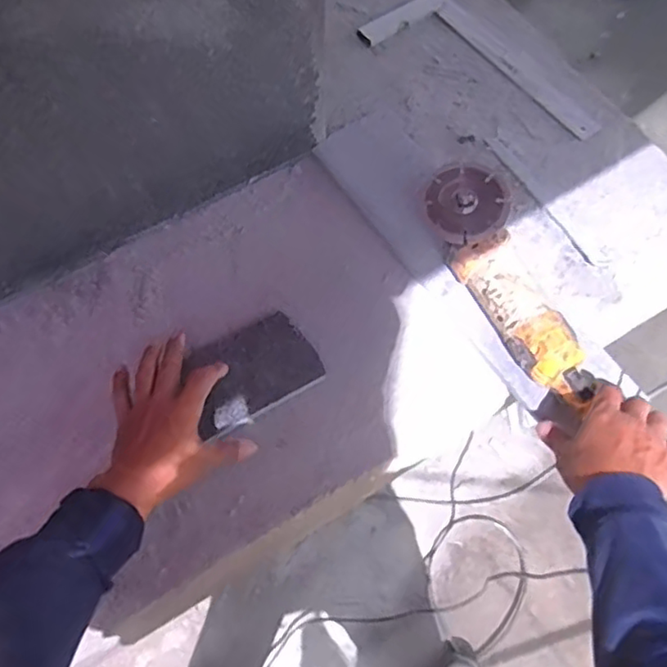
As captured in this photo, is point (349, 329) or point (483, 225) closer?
point (483, 225)

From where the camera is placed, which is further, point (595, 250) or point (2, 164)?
point (595, 250)

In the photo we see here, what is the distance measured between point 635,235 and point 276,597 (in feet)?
3.243

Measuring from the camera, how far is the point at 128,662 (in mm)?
1288

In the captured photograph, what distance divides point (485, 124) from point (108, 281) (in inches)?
22.10

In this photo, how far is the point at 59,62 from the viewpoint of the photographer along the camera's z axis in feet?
1.873

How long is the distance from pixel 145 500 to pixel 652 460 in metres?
0.449

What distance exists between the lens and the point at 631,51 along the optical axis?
2.093m

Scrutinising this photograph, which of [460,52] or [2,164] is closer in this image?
[2,164]

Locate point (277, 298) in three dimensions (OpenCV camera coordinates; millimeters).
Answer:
(-70, -44, 798)

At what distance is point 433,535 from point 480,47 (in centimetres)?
98.0

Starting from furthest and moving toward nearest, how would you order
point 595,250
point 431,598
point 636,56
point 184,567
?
point 636,56 → point 431,598 → point 595,250 → point 184,567

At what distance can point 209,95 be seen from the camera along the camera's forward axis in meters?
0.697

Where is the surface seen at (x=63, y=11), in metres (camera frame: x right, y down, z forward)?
(-0.226, -0.270, 0.531)

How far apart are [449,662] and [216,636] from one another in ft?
1.560

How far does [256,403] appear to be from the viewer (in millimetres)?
708

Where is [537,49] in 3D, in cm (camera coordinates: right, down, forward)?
(31.4, -43.7, 97.0)

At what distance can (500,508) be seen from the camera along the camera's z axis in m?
1.409

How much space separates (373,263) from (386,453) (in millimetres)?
246

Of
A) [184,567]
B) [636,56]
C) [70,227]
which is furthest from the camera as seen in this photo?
[636,56]

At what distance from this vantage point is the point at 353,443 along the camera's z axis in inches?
27.75

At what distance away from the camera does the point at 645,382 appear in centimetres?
155.0

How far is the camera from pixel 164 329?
0.772 meters
